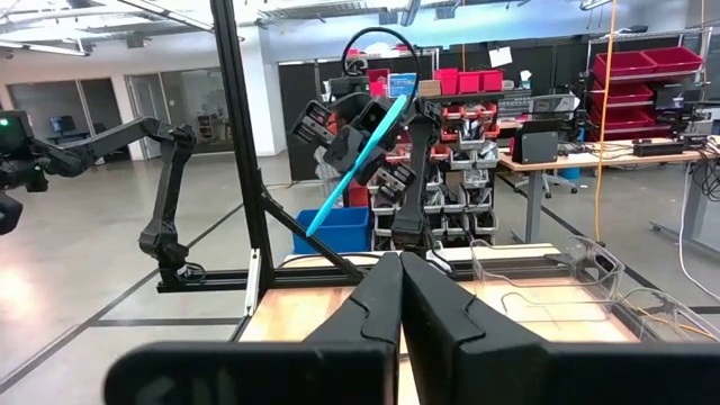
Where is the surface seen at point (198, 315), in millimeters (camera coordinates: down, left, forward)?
(707, 1043, 2315)

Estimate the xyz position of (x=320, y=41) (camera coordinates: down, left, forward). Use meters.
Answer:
(-2.329, 0.589, 5.146)

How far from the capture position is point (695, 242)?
2666mm

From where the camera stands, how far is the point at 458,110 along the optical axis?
7.544 ft

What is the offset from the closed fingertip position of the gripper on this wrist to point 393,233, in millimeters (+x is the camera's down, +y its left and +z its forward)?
(47, -62, 730)

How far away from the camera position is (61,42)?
4954 millimetres

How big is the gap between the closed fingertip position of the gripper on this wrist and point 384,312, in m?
0.041

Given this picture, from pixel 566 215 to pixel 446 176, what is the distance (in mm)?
1706

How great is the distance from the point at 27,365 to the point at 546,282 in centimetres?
259.2

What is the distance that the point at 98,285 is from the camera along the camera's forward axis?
277.7 cm

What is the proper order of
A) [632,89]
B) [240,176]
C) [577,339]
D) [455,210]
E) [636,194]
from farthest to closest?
[632,89] → [636,194] → [455,210] → [240,176] → [577,339]

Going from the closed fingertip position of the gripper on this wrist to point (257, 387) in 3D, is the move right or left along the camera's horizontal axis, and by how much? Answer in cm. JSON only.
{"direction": "left", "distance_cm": 2.1}

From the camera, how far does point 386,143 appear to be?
0.522 meters

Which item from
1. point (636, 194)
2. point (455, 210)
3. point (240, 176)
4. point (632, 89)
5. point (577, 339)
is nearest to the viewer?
point (577, 339)

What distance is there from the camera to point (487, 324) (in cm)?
6.3

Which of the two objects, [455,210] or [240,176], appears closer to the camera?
[240,176]

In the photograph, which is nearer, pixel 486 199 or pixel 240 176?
pixel 240 176

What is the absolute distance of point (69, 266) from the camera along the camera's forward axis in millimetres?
3149

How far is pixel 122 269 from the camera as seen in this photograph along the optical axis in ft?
9.873

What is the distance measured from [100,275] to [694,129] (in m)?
4.741

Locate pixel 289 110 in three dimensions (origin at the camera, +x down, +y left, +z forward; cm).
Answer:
(-123.0, 93.7, 474.5)

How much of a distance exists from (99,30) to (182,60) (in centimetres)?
106.0

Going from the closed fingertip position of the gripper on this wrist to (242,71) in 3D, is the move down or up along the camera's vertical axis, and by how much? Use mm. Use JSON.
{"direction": "up", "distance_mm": 296}

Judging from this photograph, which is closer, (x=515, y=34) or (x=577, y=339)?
(x=577, y=339)

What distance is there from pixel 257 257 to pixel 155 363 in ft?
2.758

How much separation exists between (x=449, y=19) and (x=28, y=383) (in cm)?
535.6

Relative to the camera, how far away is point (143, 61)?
16.885 ft
